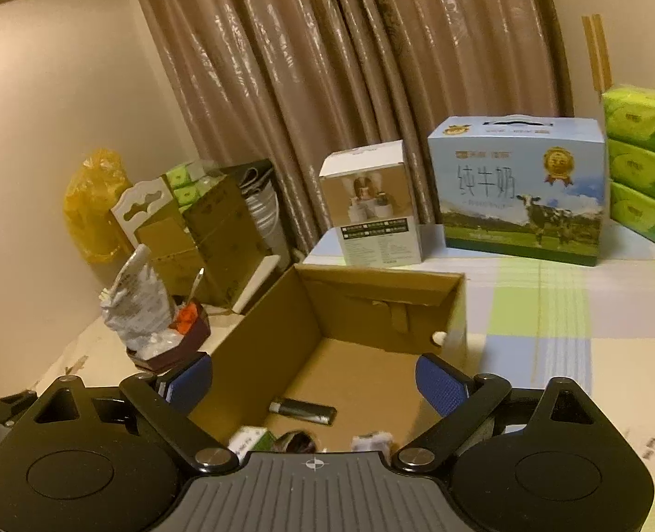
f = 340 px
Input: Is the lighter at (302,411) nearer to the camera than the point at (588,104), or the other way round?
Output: The lighter at (302,411) sits closer.
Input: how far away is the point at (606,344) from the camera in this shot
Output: Around 32.0 cm.
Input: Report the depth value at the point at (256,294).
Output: Depth: 133.2 cm.
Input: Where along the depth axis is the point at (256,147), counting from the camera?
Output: Depth: 166.7 cm.
